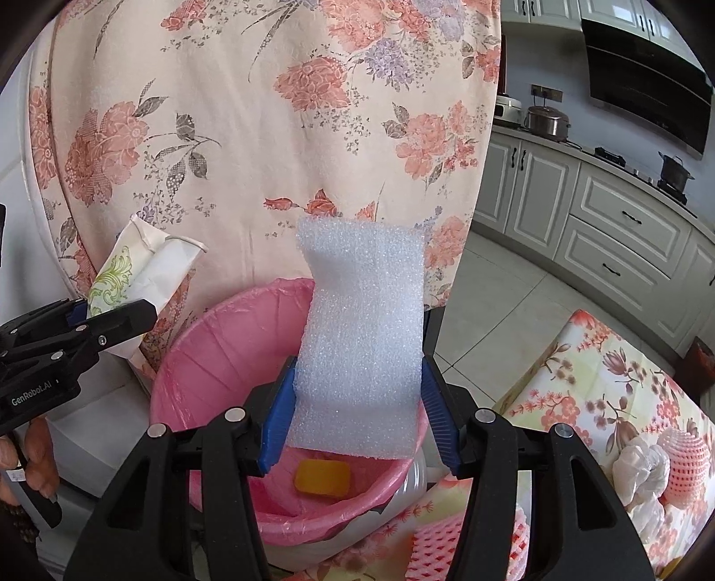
real distance the spot at pixel 288,508 to the spot at pixel 404,250: 356 mm
the spot at pixel 298,107 ↔ the spot at pixel 482,97 distance: 359 mm
measured depth of the spot at pixel 288,508: 272 mm
viewer distance to the spot at pixel 396,293: 114 mm
the spot at pixel 482,97 z distance from camera: 374 mm
distance from camera to the spot at pixel 396,401: 98 mm
sensor-to-spot at pixel 578,421 distance: 208 mm
